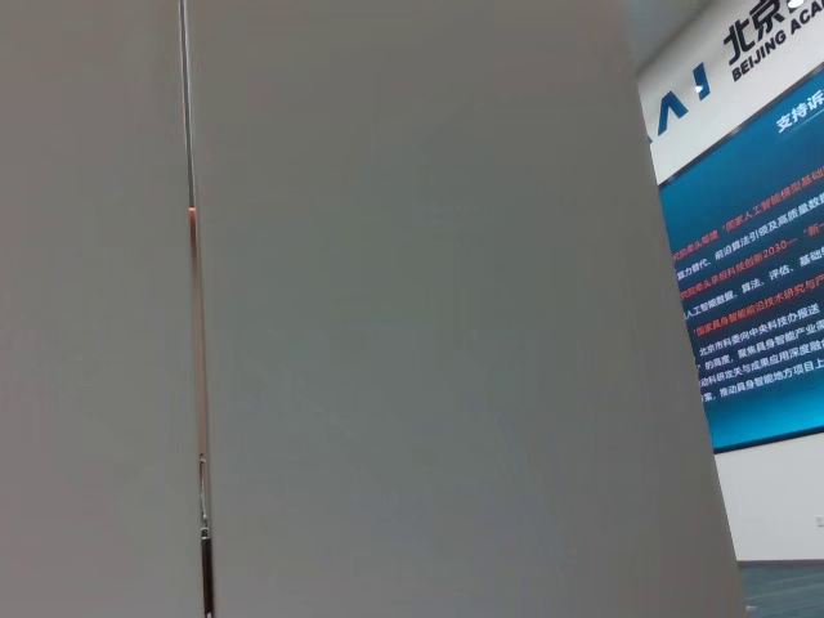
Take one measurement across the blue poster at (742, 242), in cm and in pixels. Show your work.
True size: about 242.4 cm
Edges: (742, 129), (742, 447)
Size in pixels = 447 - 129 = 318 px
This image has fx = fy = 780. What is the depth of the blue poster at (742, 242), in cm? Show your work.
Depth = focal length * true size / size in pixels = 780 * 242.4 / 318 = 594.6 cm
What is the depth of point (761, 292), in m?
5.949
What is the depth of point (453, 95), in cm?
60.3
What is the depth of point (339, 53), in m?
0.569
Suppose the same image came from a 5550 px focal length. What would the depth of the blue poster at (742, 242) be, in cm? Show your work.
Depth = focal length * true size / size in pixels = 5550 * 242.4 / 318 = 4230.6 cm
